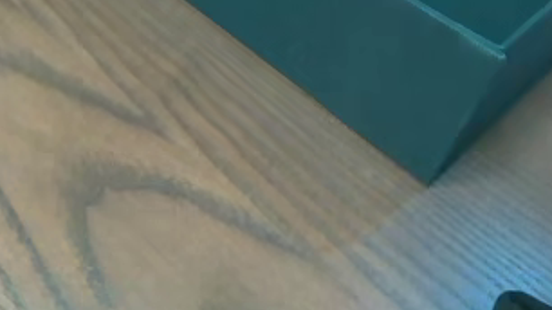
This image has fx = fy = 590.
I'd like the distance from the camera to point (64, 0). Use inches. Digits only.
12.0
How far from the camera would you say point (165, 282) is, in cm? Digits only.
22.1
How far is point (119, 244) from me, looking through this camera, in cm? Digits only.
22.7
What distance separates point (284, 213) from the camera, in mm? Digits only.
246
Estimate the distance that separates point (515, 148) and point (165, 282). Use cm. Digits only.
17.0
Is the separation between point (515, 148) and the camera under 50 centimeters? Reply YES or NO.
YES.
